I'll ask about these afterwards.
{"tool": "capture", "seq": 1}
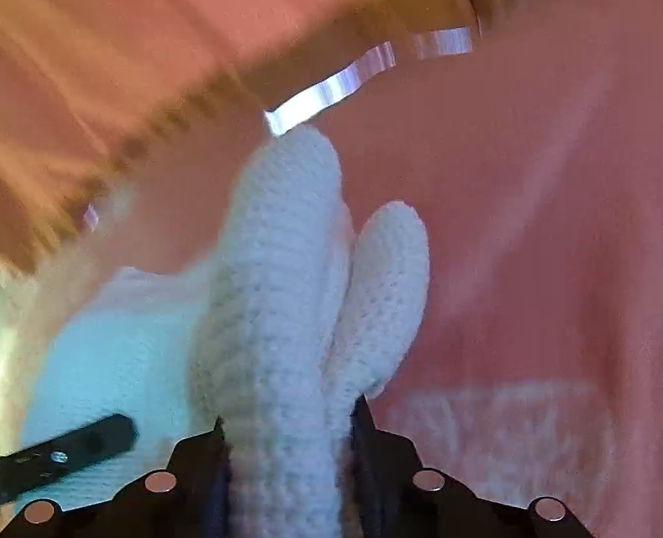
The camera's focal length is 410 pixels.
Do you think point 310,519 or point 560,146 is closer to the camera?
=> It looks like point 310,519 is nearer.
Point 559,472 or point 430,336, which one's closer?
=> Point 559,472 is closest.
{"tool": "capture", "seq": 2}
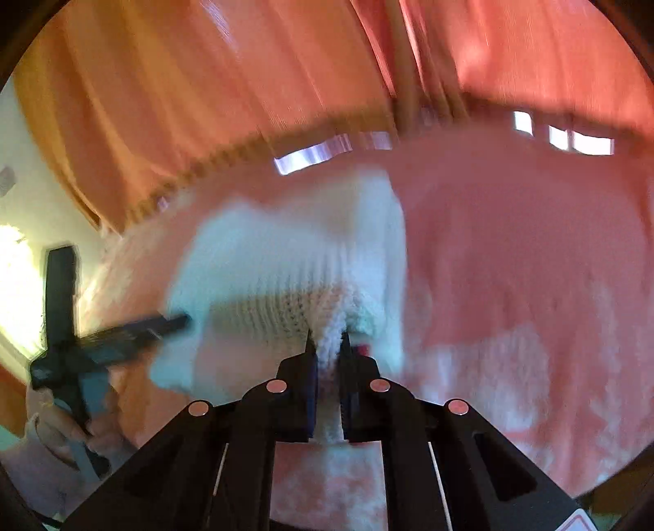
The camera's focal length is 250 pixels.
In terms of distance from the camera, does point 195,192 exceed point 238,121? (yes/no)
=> yes
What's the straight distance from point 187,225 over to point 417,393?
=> Close to 21.0 inches.
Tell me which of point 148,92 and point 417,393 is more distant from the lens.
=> I think point 148,92.
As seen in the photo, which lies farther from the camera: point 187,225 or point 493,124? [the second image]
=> Point 187,225.
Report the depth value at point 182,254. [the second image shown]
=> About 16.8 inches from the camera.
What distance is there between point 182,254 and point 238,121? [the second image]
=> It comes to 12.5 inches.
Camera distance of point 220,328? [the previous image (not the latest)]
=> About 4.1 inches from the camera.
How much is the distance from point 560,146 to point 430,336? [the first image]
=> My estimate is 5.7 inches.
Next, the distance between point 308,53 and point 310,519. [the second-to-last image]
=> Roughly 15.6 inches.
